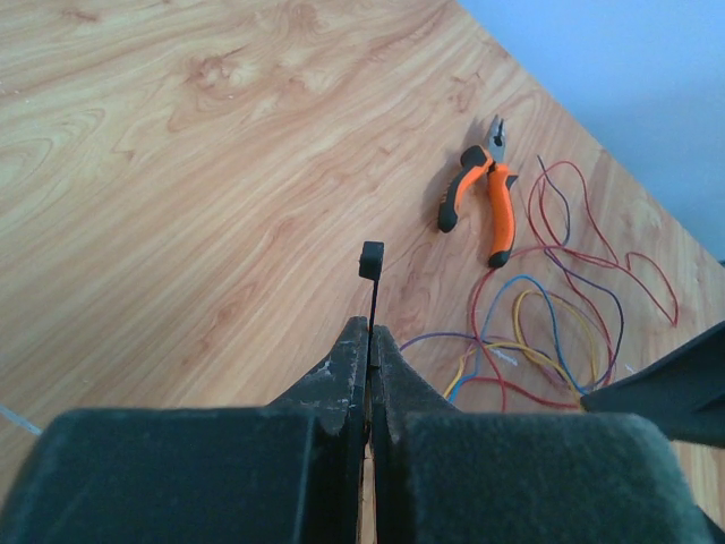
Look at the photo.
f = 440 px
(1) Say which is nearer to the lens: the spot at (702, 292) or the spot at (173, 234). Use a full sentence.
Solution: Between the spot at (702, 292) and the spot at (173, 234), the one more in the foreground is the spot at (173, 234).
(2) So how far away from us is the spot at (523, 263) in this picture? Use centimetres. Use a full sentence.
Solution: The distance between the lens and the spot at (523, 263) is 34.7 centimeters.
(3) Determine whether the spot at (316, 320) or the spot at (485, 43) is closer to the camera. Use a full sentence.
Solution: The nearer to the camera, of the spot at (316, 320) and the spot at (485, 43), is the spot at (316, 320).
